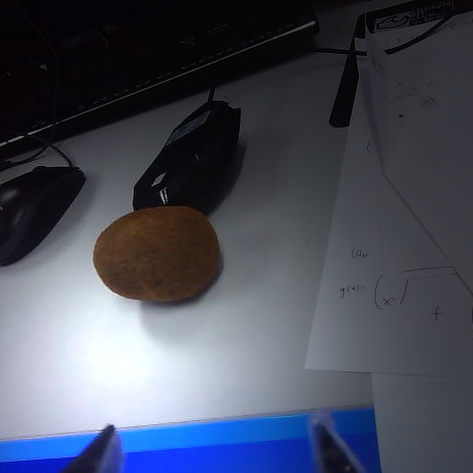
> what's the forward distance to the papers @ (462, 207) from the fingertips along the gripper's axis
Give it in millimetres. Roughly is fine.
181mm
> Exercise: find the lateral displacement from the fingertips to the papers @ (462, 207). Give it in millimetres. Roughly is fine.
right: 120mm
